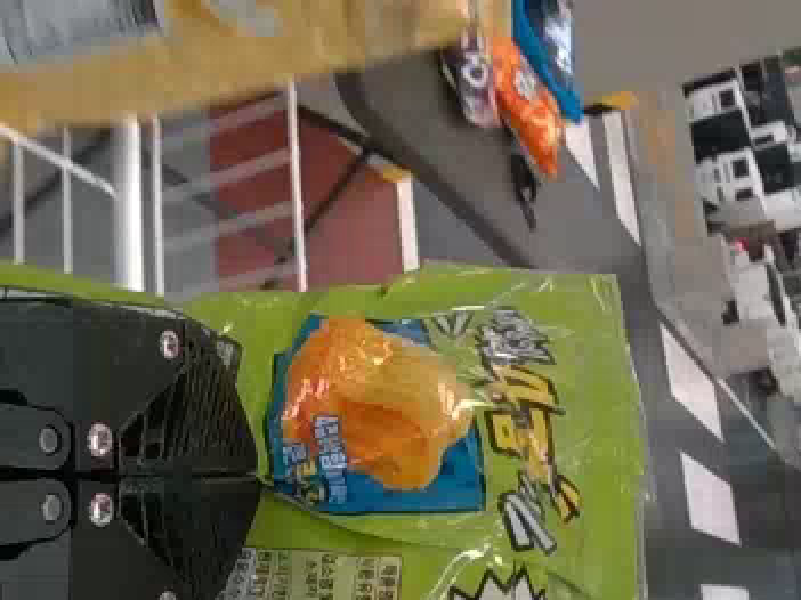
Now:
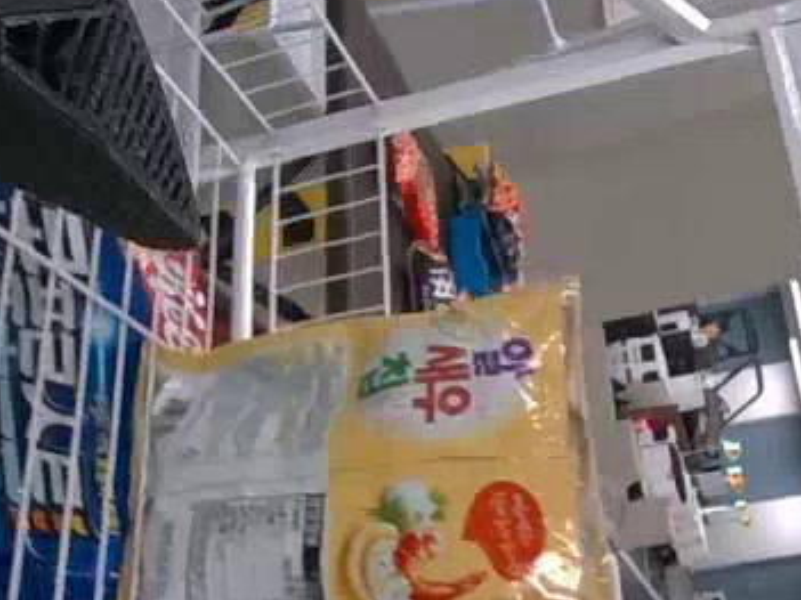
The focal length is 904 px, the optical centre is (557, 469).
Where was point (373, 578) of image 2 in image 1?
out of view
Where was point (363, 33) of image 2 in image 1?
out of view
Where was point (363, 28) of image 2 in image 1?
out of view
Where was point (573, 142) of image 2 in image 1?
out of view
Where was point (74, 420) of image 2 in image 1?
out of view
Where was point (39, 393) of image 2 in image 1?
out of view
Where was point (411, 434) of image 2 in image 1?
out of view
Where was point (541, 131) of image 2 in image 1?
out of view
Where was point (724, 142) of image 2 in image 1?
out of view
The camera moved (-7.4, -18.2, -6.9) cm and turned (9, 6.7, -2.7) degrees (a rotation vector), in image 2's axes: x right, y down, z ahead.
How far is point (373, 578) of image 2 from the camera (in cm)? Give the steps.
In image 1: out of view, so can't triangulate
Estimated depth ≈ 39.6 cm
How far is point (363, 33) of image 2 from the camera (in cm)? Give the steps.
In image 1: out of view, so can't triangulate
Estimated depth ≈ 152.4 cm
